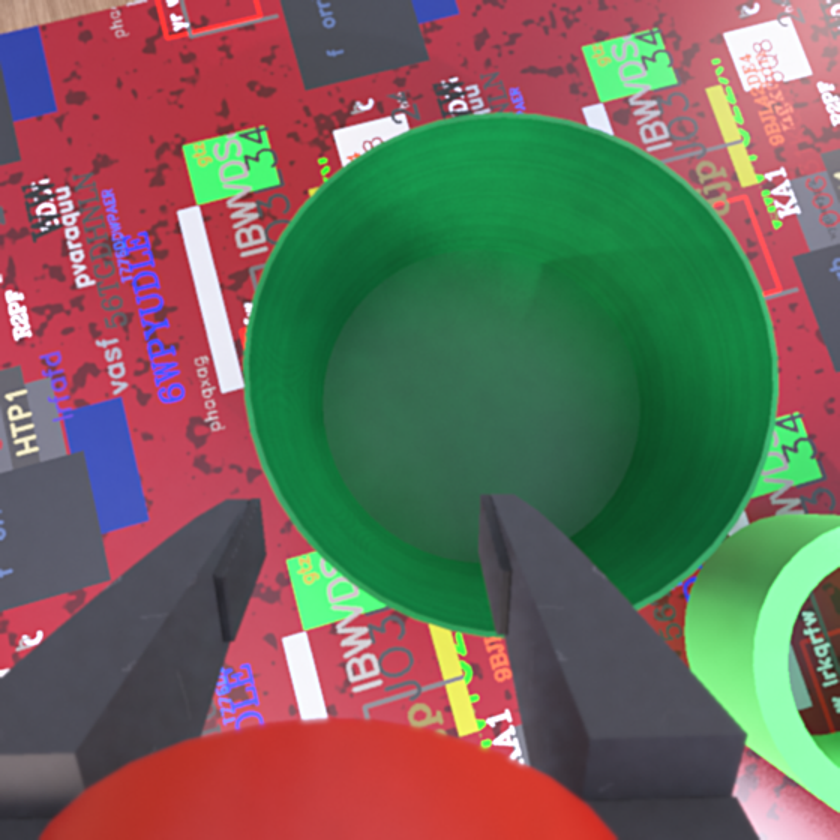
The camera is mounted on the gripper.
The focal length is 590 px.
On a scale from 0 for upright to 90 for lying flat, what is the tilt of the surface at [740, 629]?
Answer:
about 0 deg
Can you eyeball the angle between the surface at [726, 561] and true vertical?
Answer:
about 0 deg
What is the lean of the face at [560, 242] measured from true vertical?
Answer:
about 10 deg
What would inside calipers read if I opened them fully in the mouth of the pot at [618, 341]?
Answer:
about 6.1 in
